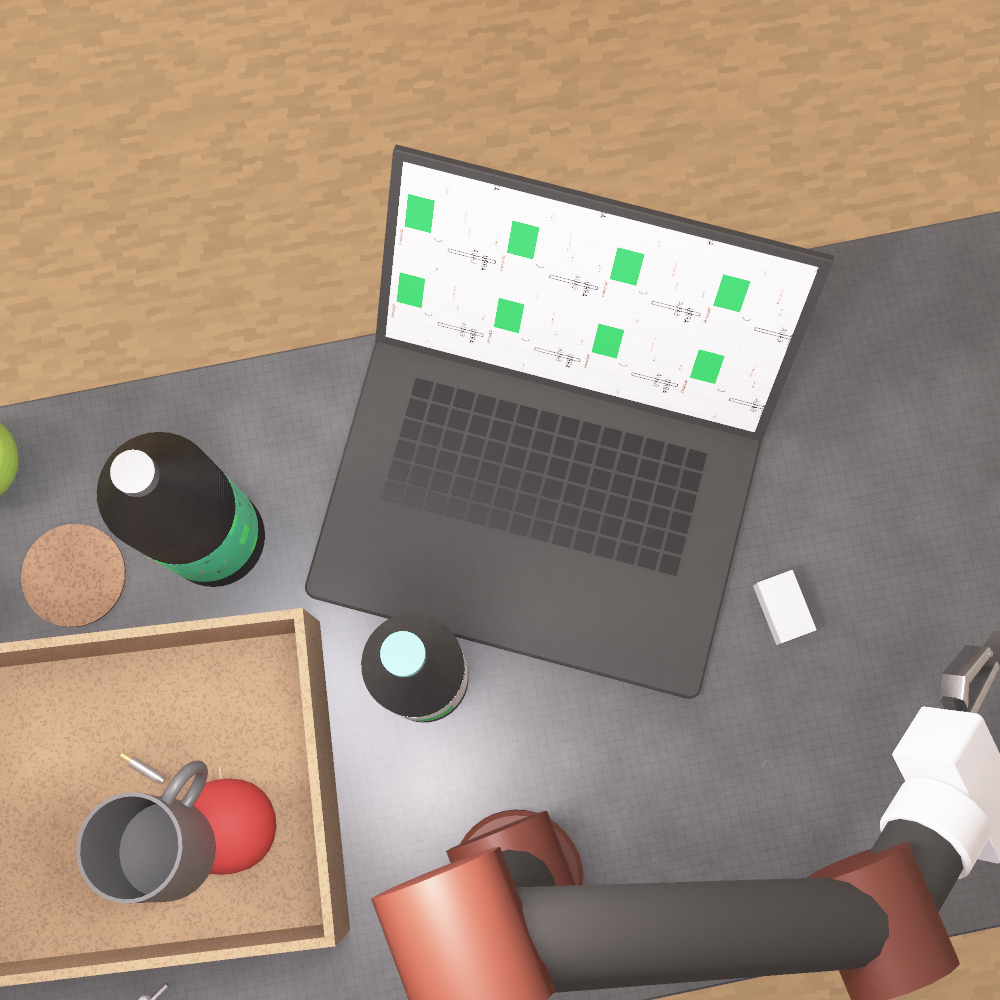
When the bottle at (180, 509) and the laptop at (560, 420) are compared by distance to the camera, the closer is the bottle.
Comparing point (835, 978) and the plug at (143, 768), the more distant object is point (835, 978).
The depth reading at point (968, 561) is 1.38 m.
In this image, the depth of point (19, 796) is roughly 1.34 m.
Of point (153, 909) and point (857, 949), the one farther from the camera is point (153, 909).
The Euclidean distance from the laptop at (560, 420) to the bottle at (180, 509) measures 0.39 m.
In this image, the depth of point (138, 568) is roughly 1.38 m.
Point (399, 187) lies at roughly 1.26 m from the camera.
